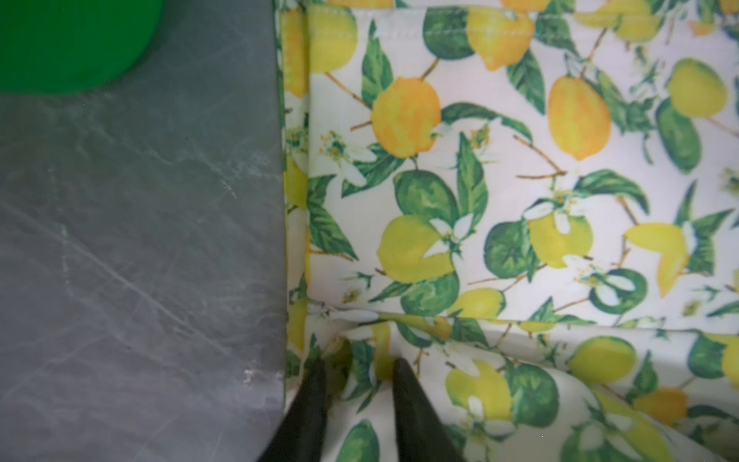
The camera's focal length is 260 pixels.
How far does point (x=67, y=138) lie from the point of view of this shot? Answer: 8.3 cm.
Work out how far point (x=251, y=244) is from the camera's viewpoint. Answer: 9.3 cm.
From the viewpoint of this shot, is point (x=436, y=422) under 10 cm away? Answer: Yep.
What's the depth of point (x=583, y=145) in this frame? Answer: 8.7 cm.
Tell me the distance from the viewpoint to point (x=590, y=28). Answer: 8.4 cm.
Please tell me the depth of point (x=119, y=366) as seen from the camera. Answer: 9.4 cm.
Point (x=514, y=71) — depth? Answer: 8.4 cm.
